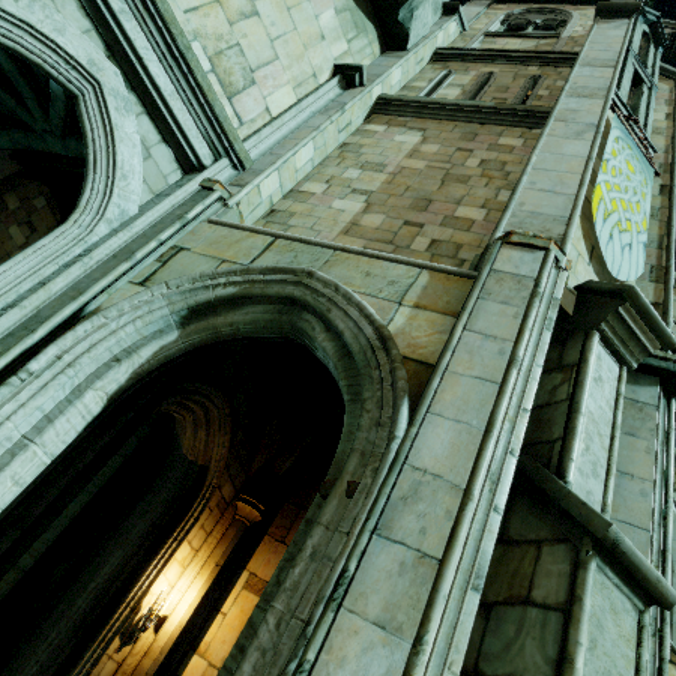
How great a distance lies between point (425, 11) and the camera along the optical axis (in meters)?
11.1

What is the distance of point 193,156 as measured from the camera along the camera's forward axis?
6.62 meters

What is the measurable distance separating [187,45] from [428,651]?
7.03m

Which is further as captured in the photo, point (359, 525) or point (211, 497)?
point (211, 497)

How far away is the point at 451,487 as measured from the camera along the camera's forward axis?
3125 millimetres

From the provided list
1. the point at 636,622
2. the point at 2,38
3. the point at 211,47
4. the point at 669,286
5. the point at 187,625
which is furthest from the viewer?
the point at 187,625

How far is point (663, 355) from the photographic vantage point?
209 inches

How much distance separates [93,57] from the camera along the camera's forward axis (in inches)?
223

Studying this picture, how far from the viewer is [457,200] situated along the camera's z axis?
707 centimetres

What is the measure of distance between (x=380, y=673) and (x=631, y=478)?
317cm

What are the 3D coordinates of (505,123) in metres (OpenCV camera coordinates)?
(3.02, -3.85, 8.79)

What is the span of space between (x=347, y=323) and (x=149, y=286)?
90.0 inches

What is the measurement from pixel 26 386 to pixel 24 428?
1.20 feet

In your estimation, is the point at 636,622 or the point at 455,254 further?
the point at 455,254

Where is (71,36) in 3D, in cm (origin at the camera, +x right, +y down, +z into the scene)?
(-299, -337, 547)

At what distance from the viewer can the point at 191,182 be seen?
641 centimetres

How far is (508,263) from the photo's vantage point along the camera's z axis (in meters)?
4.80

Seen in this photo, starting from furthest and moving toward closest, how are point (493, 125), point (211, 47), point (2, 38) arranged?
point (493, 125) → point (211, 47) → point (2, 38)

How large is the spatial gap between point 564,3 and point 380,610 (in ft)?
59.8

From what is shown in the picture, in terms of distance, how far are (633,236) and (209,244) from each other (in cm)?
570

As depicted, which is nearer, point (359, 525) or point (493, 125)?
point (359, 525)

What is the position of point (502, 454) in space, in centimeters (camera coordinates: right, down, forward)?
(118, 84, 344)

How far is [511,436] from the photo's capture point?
353 centimetres
